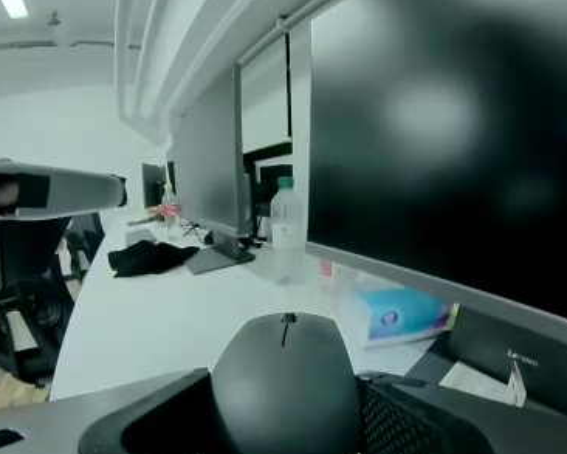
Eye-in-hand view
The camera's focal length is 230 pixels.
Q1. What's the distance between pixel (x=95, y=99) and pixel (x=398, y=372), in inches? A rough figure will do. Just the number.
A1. 142

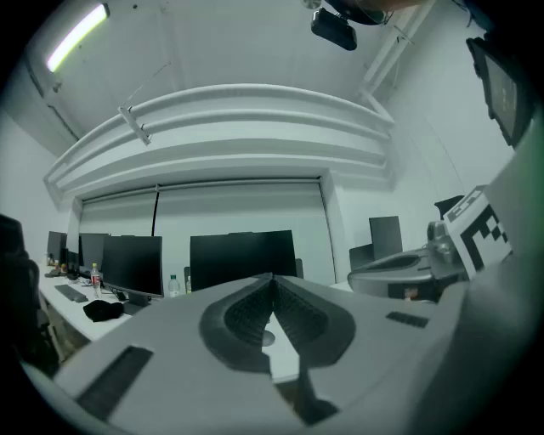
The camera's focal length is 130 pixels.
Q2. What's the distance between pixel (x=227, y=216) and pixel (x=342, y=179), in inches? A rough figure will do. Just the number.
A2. 46

